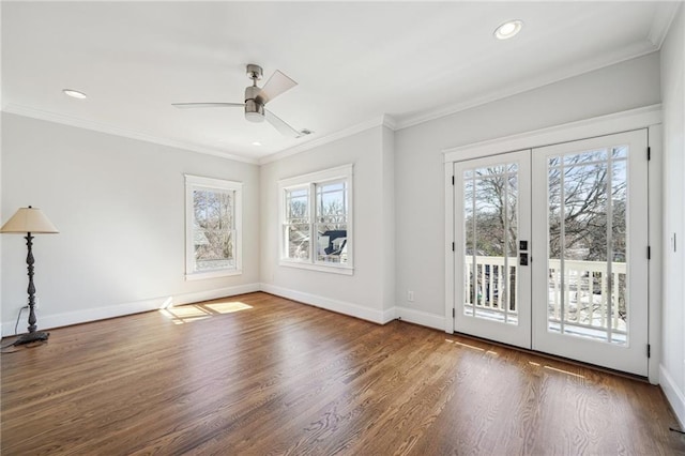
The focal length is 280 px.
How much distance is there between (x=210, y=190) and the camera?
202 inches

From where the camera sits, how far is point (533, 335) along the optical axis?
111 inches

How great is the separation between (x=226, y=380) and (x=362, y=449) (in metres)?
1.31

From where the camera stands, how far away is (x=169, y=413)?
1.93 meters

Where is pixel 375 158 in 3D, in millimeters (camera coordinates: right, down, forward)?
(443, -937, 3850)

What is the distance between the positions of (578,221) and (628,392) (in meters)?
1.37

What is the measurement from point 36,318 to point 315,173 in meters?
4.01

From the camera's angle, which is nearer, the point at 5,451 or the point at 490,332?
the point at 5,451

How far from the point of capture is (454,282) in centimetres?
335

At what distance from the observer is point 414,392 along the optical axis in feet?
7.13

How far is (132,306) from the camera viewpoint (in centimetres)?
418

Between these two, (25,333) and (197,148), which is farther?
(197,148)

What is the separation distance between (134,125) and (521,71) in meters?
4.79

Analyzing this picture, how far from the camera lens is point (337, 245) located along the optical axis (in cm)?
447

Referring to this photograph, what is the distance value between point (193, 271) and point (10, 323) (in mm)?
2069

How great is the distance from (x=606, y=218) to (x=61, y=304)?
611 cm

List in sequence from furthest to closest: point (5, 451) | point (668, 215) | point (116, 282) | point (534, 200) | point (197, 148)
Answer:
point (197, 148) > point (116, 282) > point (534, 200) > point (668, 215) > point (5, 451)

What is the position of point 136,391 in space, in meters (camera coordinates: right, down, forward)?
(-1.60, 1.27, 2.20)

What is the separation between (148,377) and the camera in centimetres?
241

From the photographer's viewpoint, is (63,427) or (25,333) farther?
(25,333)

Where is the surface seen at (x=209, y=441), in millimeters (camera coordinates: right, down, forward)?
(-785, 1257, 1670)

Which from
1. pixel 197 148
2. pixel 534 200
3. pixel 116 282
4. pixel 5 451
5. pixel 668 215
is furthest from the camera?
pixel 197 148

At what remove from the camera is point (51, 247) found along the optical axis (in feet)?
11.7
